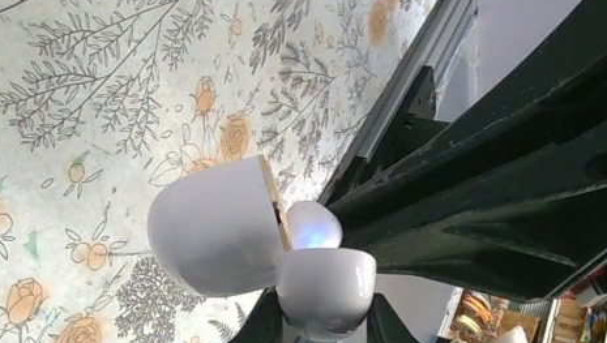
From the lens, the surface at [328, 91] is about 17.6 inches away.
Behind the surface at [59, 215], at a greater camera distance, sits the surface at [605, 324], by 139.8 inches.
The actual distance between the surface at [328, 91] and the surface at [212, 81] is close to 5.6 inches.
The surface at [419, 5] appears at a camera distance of 23.3 inches.
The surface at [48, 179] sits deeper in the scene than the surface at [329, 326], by 4.7 inches.
